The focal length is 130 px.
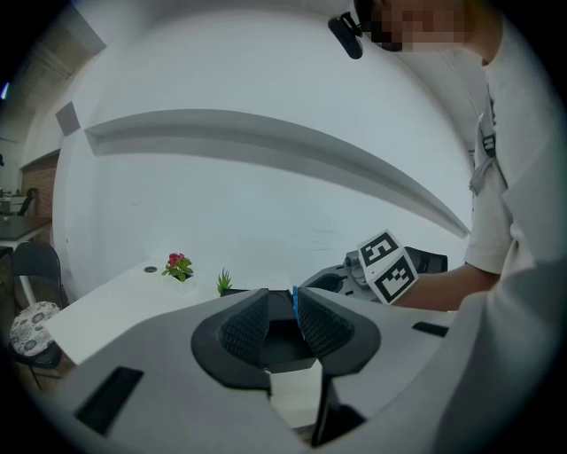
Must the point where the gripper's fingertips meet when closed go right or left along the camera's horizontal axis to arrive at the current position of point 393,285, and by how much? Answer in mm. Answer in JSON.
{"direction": "right", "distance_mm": 137}

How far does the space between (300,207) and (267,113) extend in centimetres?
42.8

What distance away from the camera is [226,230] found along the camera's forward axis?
0.594 m

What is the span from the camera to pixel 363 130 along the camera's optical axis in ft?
1.578

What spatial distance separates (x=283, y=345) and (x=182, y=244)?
0.618 meters

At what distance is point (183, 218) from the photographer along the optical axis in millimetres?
551

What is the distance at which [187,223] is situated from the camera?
0.558 meters

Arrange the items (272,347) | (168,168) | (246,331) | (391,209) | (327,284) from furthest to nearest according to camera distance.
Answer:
(391,209) → (168,168) → (272,347) → (327,284) → (246,331)

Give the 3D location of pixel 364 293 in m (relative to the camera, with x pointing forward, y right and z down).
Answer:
(0.169, 0.121, 0.100)

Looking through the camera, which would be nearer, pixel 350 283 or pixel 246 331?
pixel 246 331

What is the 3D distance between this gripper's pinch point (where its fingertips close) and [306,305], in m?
0.022

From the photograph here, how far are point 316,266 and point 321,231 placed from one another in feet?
0.633

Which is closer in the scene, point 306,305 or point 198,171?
point 306,305

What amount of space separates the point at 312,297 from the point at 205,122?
73.2cm

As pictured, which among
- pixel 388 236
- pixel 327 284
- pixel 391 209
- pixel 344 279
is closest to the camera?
pixel 388 236

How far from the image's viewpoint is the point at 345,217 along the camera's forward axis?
0.683 m

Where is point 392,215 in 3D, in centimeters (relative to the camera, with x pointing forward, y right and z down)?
(74.2, 72.6, -6.5)

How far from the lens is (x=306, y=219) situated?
648 mm

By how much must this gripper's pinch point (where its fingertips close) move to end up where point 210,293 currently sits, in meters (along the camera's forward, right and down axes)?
(0.349, -0.298, 0.218)

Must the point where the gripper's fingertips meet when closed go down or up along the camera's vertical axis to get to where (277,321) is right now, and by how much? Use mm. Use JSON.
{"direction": "down", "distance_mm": 209}

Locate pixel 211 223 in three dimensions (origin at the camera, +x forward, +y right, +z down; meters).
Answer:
(0.578, -0.335, -0.008)

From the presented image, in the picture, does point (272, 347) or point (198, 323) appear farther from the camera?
point (272, 347)

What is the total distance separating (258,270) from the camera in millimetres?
649

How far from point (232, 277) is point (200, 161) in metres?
0.580

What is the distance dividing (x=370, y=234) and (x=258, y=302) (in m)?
0.844

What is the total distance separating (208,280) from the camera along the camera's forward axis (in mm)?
542

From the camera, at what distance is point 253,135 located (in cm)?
54.6
